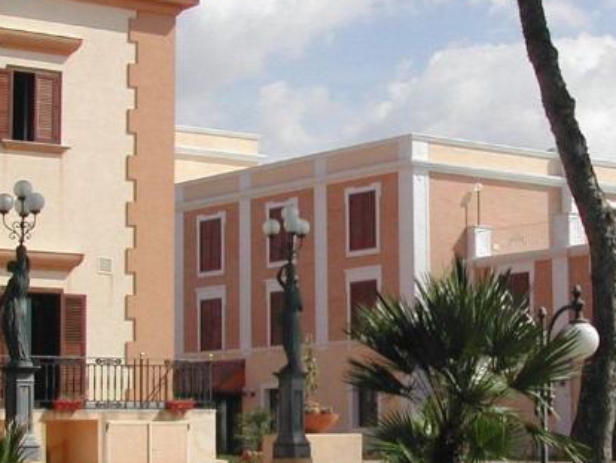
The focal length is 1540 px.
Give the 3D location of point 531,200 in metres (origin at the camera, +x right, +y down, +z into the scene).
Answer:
(7.85, -1.10, 53.48)

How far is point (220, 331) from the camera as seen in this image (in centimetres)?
5810

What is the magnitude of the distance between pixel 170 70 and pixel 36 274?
4856 mm

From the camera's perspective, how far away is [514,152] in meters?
53.2

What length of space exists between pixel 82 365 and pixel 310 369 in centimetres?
1237

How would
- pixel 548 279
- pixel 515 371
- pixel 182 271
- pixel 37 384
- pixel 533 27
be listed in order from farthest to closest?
pixel 182 271, pixel 548 279, pixel 37 384, pixel 533 27, pixel 515 371

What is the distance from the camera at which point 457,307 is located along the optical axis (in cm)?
864

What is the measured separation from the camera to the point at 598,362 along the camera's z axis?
19370mm

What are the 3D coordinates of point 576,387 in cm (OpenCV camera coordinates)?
(851, 495, 4819)

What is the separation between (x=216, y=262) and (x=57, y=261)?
29.9 m

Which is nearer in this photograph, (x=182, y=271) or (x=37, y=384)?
(x=37, y=384)

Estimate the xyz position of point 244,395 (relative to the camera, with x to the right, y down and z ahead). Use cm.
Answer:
(-231, 602, 5648)

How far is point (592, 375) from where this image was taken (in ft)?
63.7

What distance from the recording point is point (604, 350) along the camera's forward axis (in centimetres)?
1917

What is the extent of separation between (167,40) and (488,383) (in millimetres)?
22049

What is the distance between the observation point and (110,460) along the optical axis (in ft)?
90.9

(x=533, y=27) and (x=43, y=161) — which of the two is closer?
(x=533, y=27)

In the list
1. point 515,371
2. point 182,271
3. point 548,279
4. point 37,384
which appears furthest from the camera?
point 182,271

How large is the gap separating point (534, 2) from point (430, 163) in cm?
3084

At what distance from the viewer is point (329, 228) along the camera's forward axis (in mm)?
53289

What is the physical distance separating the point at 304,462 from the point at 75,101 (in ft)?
42.0

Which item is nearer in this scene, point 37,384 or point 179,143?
point 37,384

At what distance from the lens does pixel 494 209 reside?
52712 millimetres
